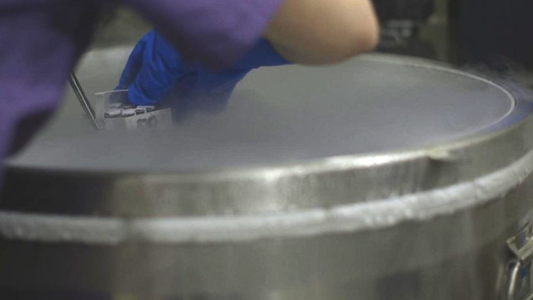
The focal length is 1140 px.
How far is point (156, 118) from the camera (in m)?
1.539
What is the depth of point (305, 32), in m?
1.197
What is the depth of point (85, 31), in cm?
117.1
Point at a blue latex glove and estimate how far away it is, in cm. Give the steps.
Position in the image: (186, 77)
Edges: (119, 80), (288, 62)
Apparent span = sqrt((288 - 119)^2 + (80 - 62)^2) = 170 px
Real span: about 24.0 cm
Distance = focal length * real span / apparent span = 1140 * 24.0 / 170 = 160.9 cm
